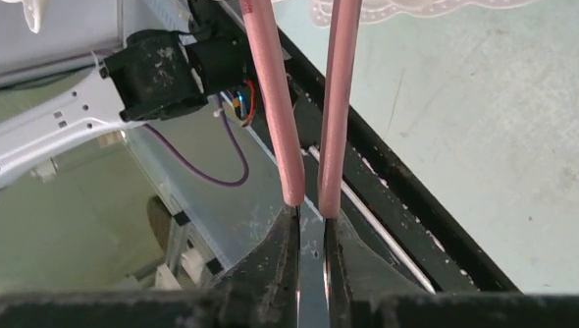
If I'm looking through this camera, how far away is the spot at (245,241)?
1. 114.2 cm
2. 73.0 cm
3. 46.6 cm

2. 73.0 cm

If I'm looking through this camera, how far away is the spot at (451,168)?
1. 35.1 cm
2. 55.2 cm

1. 35.1 cm

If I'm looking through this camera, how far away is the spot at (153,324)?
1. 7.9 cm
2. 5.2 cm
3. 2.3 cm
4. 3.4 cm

4. 3.4 cm

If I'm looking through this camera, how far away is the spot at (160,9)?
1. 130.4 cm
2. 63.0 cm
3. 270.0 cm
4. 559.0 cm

2. 63.0 cm

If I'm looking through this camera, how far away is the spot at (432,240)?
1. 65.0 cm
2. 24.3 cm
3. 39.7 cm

3. 39.7 cm

